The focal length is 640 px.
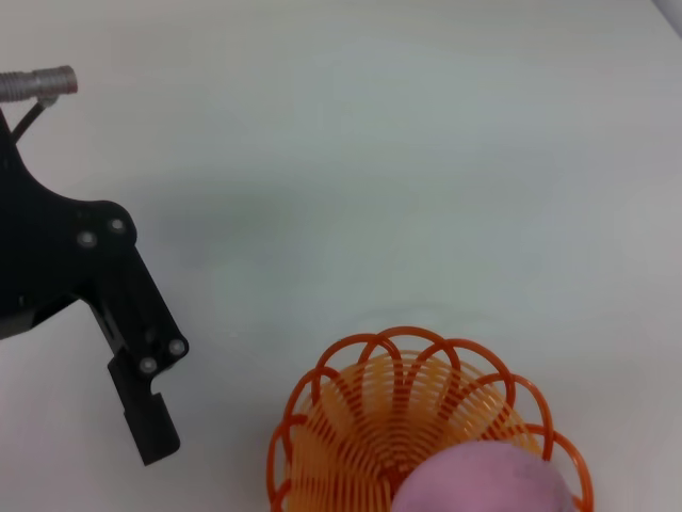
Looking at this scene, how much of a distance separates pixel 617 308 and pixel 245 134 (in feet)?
0.812

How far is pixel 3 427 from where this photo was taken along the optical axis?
0.980 ft

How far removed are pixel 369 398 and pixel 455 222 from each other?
137mm

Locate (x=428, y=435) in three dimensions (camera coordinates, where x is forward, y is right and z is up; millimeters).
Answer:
(292, 37, -80)

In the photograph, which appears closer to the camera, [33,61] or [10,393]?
[10,393]

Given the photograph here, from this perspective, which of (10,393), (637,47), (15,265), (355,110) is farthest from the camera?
(637,47)

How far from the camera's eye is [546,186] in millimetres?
407

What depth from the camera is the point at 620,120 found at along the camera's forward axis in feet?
1.469

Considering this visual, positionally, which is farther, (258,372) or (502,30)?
(502,30)

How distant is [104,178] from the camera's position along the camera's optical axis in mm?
391

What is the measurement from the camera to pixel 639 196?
1.331 feet

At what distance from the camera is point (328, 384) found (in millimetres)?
283

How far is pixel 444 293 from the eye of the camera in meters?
0.355

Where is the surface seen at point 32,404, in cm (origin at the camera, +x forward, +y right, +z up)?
(30.6, -14.8, -6.9)

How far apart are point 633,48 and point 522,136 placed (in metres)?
0.143

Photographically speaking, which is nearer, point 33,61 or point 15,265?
point 15,265

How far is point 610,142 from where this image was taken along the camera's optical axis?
43.4 cm

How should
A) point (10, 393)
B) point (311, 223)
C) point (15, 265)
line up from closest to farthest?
point (15, 265) → point (10, 393) → point (311, 223)

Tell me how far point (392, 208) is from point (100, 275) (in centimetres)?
22.8

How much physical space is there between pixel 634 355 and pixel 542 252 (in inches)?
2.94

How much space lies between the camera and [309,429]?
0.905ft

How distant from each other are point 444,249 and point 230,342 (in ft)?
0.436

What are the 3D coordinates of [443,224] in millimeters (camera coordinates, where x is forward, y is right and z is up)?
(384, 57, 20)
